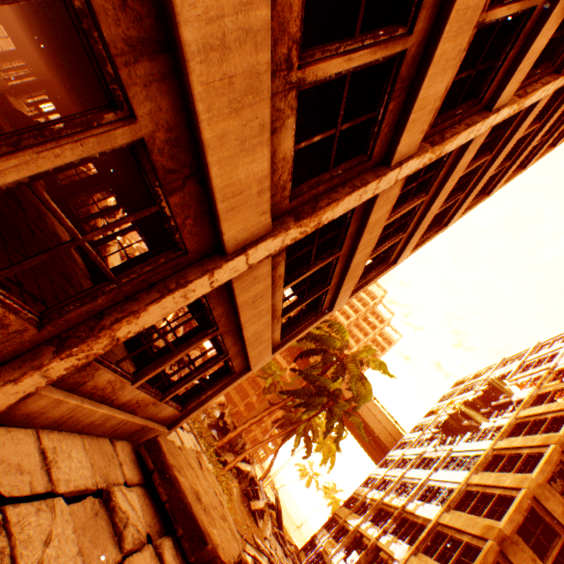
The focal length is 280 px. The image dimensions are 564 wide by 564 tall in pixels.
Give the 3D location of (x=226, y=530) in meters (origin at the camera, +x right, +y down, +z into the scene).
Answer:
(-1.13, 5.03, 5.70)

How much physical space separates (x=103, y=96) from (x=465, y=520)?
22762 mm

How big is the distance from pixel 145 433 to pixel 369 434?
44664mm

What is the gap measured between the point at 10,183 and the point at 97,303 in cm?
136

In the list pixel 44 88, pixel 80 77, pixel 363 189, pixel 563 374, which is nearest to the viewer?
pixel 363 189

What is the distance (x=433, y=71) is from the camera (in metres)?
3.46

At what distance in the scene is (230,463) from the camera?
15.3m

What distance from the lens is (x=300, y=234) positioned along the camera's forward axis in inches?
160

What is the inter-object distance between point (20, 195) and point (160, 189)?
6944mm

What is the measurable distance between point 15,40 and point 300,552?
4898 centimetres

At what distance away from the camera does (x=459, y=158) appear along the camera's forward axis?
21.0 ft

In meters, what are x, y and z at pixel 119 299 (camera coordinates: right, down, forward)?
(-1.73, 0.18, 3.00)

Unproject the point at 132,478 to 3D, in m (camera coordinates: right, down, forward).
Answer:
(-2.42, 3.19, 4.57)

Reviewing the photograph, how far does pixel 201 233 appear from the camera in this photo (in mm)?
3076

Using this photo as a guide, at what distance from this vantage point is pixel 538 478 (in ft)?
44.4

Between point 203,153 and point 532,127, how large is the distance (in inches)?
459

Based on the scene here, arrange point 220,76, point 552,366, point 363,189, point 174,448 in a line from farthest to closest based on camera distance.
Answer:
1. point 552,366
2. point 174,448
3. point 363,189
4. point 220,76

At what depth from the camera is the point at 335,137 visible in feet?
11.5

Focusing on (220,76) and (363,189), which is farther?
(363,189)

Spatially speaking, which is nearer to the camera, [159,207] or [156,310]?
[159,207]

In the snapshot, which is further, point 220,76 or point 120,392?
point 120,392

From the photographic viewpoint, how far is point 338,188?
13.7 feet

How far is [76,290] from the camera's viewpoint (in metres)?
6.45
